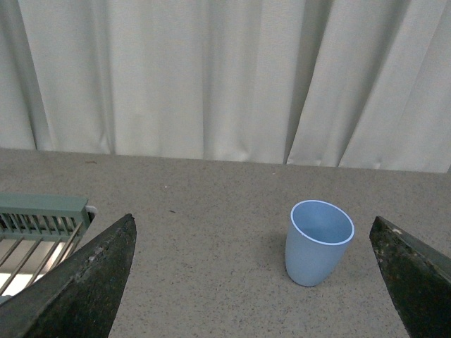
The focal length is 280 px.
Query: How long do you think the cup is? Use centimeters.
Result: Around 11.7 cm, longest side.
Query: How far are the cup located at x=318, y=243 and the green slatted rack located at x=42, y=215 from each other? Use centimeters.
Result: Just about 46.0 cm.
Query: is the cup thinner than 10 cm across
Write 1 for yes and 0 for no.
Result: 1
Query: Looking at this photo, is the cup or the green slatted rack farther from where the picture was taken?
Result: Looks like the green slatted rack.
